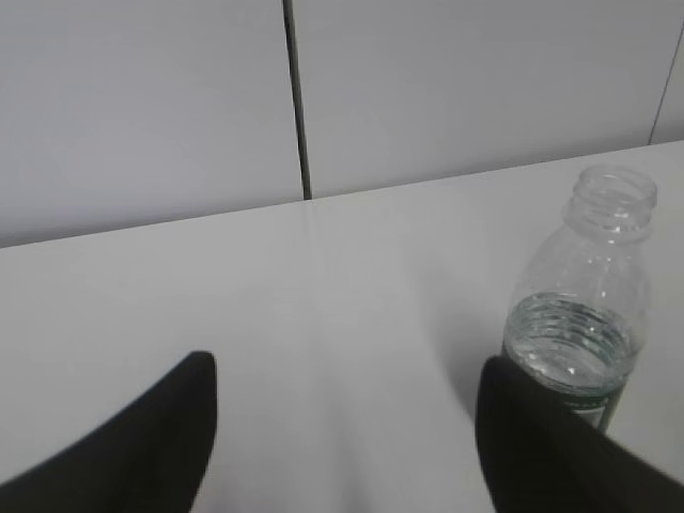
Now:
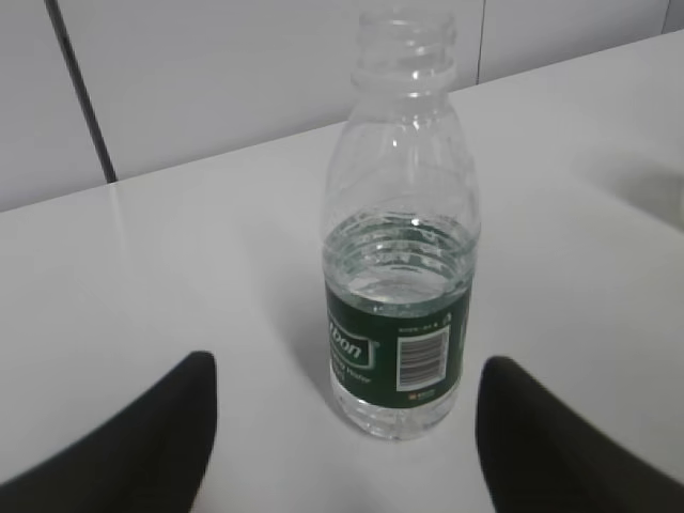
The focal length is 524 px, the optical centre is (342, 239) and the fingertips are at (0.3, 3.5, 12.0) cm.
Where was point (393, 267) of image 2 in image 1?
[554, 340]
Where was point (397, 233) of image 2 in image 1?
[564, 315]
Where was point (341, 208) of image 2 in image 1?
[528, 290]
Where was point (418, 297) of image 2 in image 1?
[576, 373]
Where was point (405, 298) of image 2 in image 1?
[565, 371]
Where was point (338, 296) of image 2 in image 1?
[508, 353]
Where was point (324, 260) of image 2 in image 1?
[506, 326]
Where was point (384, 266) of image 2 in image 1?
[546, 338]
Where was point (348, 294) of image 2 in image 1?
[514, 354]
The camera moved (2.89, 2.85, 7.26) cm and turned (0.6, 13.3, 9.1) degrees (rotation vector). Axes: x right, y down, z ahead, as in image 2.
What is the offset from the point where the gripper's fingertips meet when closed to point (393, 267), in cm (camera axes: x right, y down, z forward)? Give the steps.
In image 1: (554, 340)
Lens distortion: small
Corrected for the turn = (554, 340) rotated by (-0.6, -13.3, -9.1) degrees = (436, 316)
Shift in y = 316 - 267 = 49 px
Pixels from centre = 316 - 239 = 77 px
Depth = (focal length * move down - pixels from centre * move ahead) / shift = (524 * 2.85 - 77 * 7.26) / 49 = (1493.4 - 559.02) / 49 = 934.38 / 49 = 19.1 cm
Right of the camera = (x - centre x) * depth / focal length = (393 - 342) * 19.1 / 524 = 1.9 cm
Down from the camera = (y - centre y) * depth / focal length = (267 - 239) * 19.1 / 524 = 1.0 cm
From the fingertips = (right, down, depth) - fingertips = (1.9, 1.0, 19.1) - (0.3, 3.5, 12.0) = (1.6, -2.5, 7.1) cm
Between the fingers? no
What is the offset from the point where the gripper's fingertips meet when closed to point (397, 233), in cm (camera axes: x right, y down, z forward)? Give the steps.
In image 1: (564, 315)
Lens distortion: small
Corrected for the turn = (564, 315) rotated by (-0.6, -13.3, -9.1) degrees = (441, 291)
Shift in y = 291 - 233 = 58 px
Pixels from centre = 291 - 239 = 52 px
Depth = (focal length * move down - pixels from centre * move ahead) / shift = (524 * 2.85 - 52 * 7.26) / 58 = (1493.4 - 377.52) / 58 = 1115.88 / 58 = 19.2 cm
Right of the camera = (x - centre x) * depth / focal length = (397 - 342) * 19.2 / 524 = 2.0 cm
Down from the camera = (y - centre y) * depth / focal length = (233 - 239) * 19.2 / 524 = -0.2 cm
From the fingertips = (right, down, depth) - fingertips = (2.0, -0.2, 19.2) - (0.3, 3.5, 12.0) = (1.7, -3.7, 7.2) cm
Between the fingers? no
